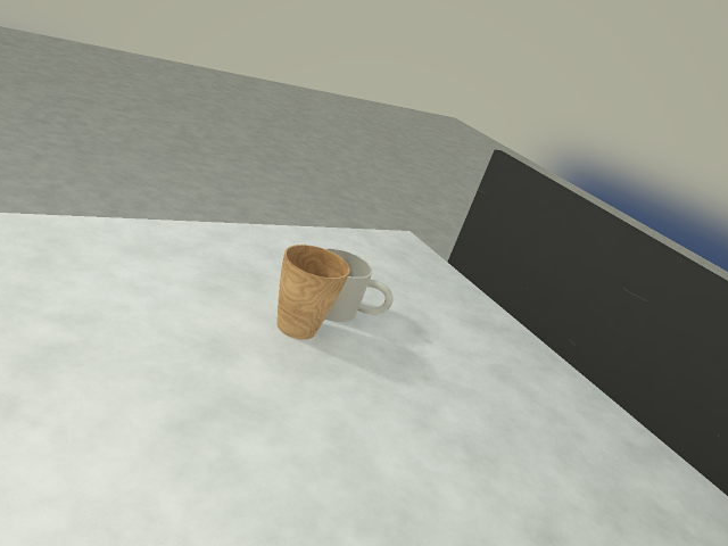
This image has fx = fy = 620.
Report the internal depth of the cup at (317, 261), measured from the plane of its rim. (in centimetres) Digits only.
8.7
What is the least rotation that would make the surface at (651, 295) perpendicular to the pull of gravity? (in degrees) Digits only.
90
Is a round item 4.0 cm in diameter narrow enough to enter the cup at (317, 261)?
yes
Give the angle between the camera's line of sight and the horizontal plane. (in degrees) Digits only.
25
